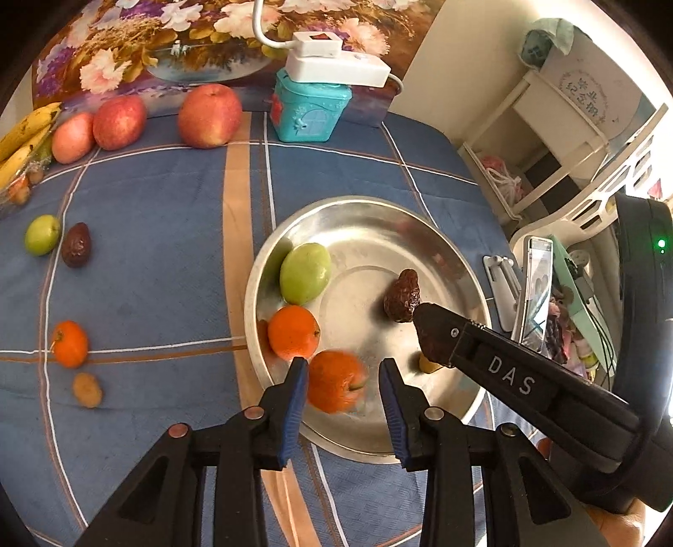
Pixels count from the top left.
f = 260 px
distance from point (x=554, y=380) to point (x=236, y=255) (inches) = 8.3
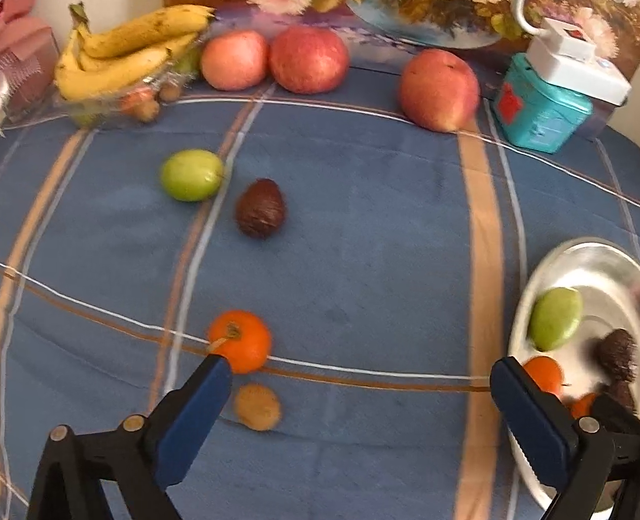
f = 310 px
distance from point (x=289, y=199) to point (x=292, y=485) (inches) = 7.3
